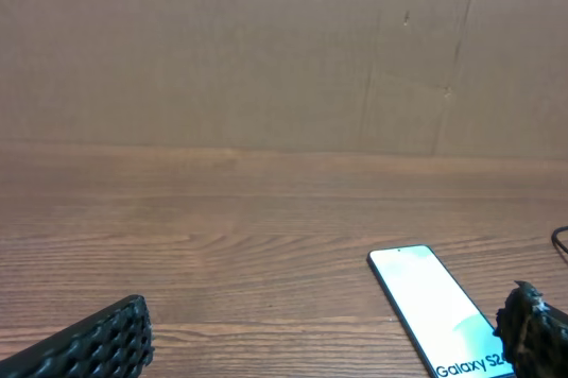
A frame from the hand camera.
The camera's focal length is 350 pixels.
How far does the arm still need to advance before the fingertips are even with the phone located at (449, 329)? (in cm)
14.1
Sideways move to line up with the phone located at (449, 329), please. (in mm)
right: 114
